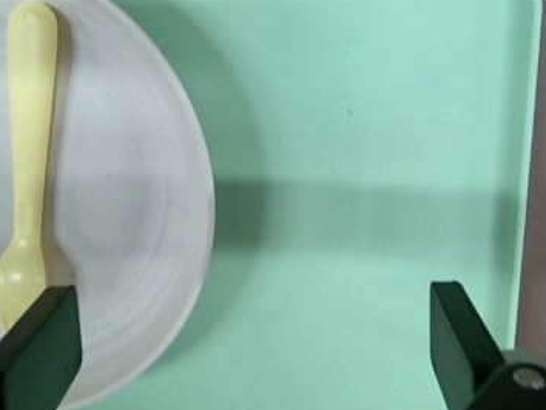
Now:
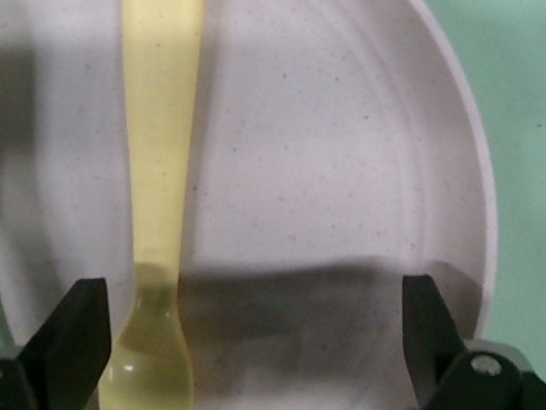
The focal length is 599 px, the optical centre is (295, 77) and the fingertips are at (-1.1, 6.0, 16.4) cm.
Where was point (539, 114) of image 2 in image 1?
[280, 134]
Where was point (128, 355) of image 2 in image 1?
[11, 267]
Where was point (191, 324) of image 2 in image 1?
[50, 243]
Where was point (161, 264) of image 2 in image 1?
[30, 213]
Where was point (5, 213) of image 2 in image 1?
out of view
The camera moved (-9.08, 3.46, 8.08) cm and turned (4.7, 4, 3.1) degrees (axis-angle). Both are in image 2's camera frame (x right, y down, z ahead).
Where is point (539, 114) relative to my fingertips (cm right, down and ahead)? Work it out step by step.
Match in image 1: (280, 134)
Lens distortion: small
With the camera's turn undone = (280, 134) rotated by (-4.7, -4, -3.1) degrees = (242, 186)
Shift in x = 242 − 539 = -297 px
Pixels from centre = 242 − 295 = -53 px
Depth = (focal length × move right − pixels from centre × move ahead) / shift = (599 × (-9.08) − (-53) × 8.08) / (-297) = (-5438.92 − (-428.24)) / (-297) = -5010.68 / (-297) = 16.9 cm
Right of the camera = (x − centre x) × depth / focal length = (539 − 295) × 16.9 / 599 = 6.9 cm
Down from the camera = (y − centre y) × depth / focal length = (114 − 77) × 16.9 / 599 = 1.0 cm
From the fingertips = (right, down, depth) − fingertips = (6.9, 1.0, 16.9) − (-1.1, 6.0, 16.4) = (8.0, -5.0, 0.5) cm
Would the fingertips close on that exact spot? no
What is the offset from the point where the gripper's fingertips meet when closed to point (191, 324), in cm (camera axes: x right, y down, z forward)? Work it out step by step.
Match in image 1: (50, 243)
Lens distortion: small
With the camera's turn undone = (50, 243) rotated by (-4.7, -4, -3.1) degrees = (3, 319)
Shift in x = 3 − 191 = -188 px
Pixels from centre = 3 − 295 = -292 px
Depth = (focal length × move right − pixels from centre × move ahead) / shift = (599 × (-9.08) − (-292) × 8.08) / (-188) = (-5438.92 − (-2359.36)) / (-188) = -3079.56 / (-188) = 16.4 cm
Right of the camera = (x − centre x) × depth / focal length = (191 − 295) × 16.4 / 599 = -2.8 cm
Down from the camera = (y − centre y) × depth / focal length = (324 − 77) × 16.4 / 599 = 6.8 cm
From the fingertips = (right, down, depth) − fingertips = (-2.8, 6.8, 16.4) − (-1.1, 6.0, 16.4) = (-1.7, 0.8, 0.0) cm
Would the fingertips close on that exact spot? yes
